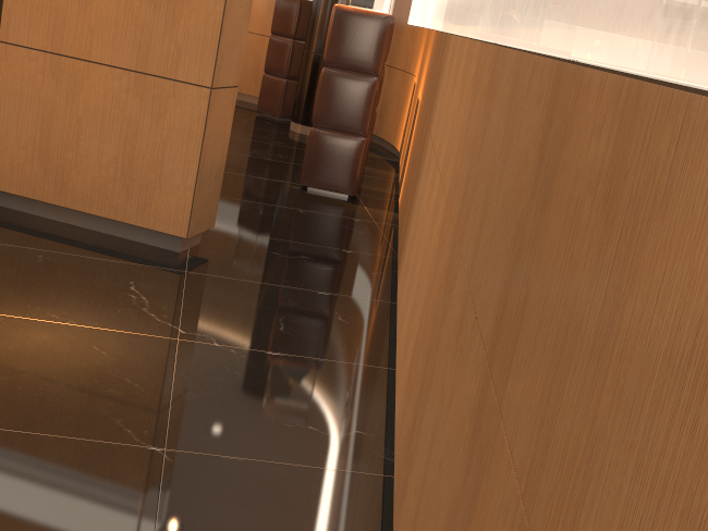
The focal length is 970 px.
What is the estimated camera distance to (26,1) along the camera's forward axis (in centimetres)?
518

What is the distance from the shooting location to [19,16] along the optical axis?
205 inches

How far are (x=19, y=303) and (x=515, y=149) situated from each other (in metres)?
2.90

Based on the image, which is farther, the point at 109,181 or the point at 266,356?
the point at 109,181

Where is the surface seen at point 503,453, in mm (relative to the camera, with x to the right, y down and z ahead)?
(207, 259, 1349)

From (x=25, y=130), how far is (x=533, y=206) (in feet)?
14.5

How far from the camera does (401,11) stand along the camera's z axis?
1113cm

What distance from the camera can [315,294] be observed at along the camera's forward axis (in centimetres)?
508

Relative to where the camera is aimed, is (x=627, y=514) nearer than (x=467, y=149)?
Yes

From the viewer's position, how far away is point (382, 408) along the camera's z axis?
3.79m

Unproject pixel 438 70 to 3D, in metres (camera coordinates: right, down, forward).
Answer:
(0.48, -1.11, 5.46)

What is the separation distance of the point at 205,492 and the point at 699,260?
2.38 m

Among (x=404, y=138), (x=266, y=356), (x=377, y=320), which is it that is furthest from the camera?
(x=404, y=138)

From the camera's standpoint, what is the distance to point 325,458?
3.28m

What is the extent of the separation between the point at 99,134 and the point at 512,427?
4.34 m

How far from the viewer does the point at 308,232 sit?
6.42m

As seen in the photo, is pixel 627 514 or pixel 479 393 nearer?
pixel 627 514

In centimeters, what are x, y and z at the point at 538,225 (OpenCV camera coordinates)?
(27, -6, 142)

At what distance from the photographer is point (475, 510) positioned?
148 centimetres

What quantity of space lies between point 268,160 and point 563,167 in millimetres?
7673

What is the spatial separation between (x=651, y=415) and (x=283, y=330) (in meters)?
3.71

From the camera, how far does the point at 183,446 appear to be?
10.4 ft

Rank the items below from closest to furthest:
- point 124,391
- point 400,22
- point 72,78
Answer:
point 124,391 → point 72,78 → point 400,22
